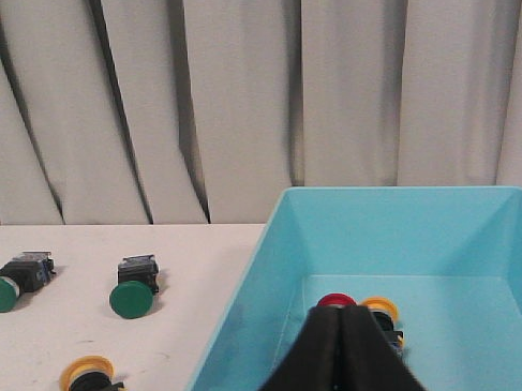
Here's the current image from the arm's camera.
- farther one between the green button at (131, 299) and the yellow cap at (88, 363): The green button
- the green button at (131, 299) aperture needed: 0.038 m
